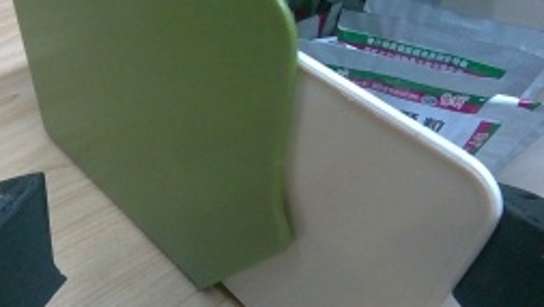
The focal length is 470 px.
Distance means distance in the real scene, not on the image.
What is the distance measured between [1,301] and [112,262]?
11.9cm

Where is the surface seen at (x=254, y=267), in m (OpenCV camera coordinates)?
(-0.006, 0.038, 0.155)

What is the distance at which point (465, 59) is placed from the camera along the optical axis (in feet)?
0.565

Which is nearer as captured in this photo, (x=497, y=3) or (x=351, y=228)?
(x=351, y=228)

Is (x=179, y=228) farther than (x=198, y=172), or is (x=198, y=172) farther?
(x=179, y=228)

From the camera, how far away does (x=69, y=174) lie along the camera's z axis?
21.2 centimetres

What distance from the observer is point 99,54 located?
149 mm

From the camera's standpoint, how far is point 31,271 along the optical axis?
80mm

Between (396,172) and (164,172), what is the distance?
9.1 centimetres

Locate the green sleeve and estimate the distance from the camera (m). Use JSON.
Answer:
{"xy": [160, 89], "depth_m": 0.133}

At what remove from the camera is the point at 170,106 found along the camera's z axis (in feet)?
0.436

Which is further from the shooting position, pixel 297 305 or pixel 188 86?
pixel 297 305

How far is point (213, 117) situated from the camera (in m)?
0.121

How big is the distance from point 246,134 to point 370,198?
0.121ft

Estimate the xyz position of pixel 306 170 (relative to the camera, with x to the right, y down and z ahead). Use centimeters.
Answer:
(0.7, 0.4, 10.7)

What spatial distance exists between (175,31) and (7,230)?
65mm

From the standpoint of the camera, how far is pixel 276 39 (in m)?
0.096

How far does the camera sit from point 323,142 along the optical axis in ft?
0.305
